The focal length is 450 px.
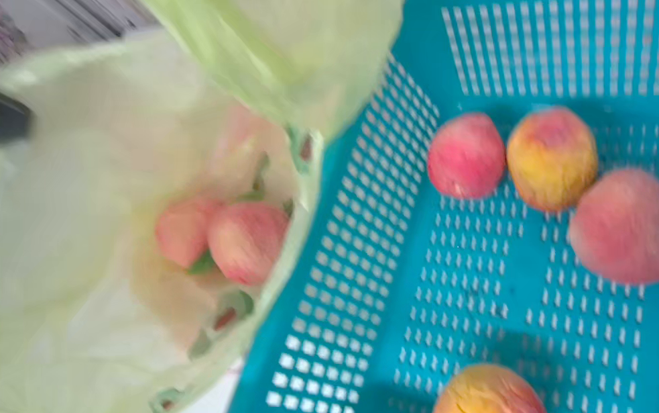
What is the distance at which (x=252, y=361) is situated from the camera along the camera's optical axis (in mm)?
286

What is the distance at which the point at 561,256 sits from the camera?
305mm

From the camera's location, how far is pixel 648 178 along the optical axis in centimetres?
24.4

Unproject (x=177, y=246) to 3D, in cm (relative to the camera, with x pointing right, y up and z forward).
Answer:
(-12.4, -3.3, 43.5)

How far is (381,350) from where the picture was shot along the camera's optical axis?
349 millimetres

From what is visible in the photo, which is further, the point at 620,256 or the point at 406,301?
the point at 406,301

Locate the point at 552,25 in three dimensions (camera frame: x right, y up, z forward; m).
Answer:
(0.167, 0.126, 0.308)

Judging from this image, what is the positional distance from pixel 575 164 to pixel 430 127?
146 mm

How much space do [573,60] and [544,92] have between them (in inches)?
1.53

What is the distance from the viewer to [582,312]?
0.28 metres

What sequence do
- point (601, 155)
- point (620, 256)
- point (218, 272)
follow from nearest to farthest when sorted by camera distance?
point (620, 256)
point (601, 155)
point (218, 272)

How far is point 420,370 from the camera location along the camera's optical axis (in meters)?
0.33

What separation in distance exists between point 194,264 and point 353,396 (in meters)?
0.19

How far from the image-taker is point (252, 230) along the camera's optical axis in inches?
15.85

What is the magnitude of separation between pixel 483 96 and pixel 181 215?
0.29m

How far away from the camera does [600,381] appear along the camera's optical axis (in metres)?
0.26

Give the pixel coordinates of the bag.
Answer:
[80, 223]

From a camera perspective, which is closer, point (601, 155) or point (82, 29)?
point (601, 155)
